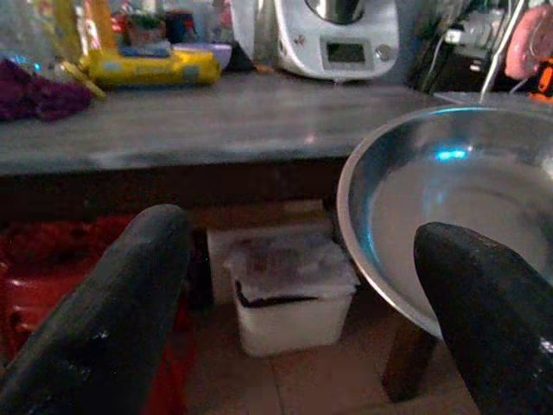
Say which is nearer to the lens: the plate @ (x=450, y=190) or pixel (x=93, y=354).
pixel (x=93, y=354)
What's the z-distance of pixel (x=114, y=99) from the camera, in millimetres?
596 millimetres
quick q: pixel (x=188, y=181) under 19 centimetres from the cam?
no
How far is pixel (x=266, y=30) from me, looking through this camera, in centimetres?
93.9 centimetres
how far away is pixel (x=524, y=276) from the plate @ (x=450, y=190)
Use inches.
6.2 inches
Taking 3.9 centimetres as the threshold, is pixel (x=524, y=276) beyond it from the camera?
yes
